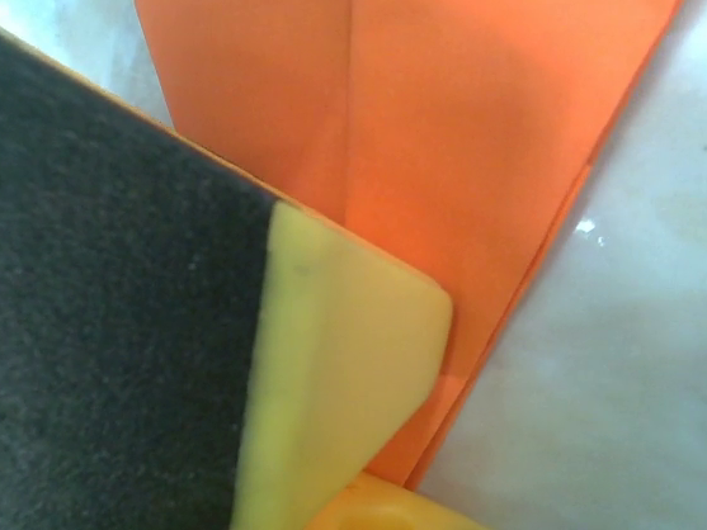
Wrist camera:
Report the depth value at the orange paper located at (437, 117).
7.6 centimetres
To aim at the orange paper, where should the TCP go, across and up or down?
Right by 2.0 centimetres, up by 6.4 centimetres
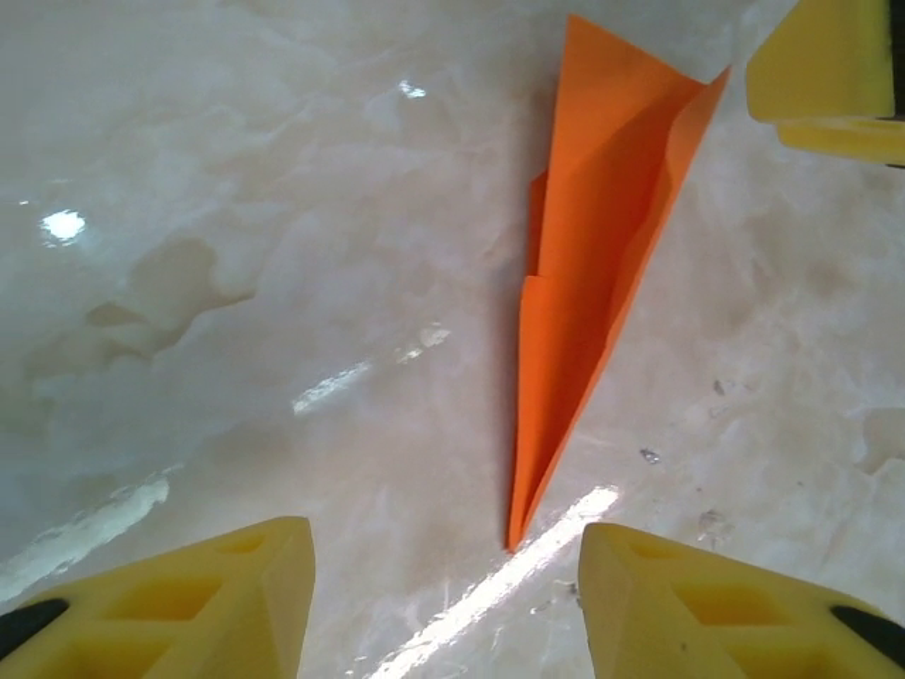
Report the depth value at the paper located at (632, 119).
22.4 centimetres
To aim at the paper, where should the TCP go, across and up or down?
Right by 7.4 centimetres, up by 5.5 centimetres
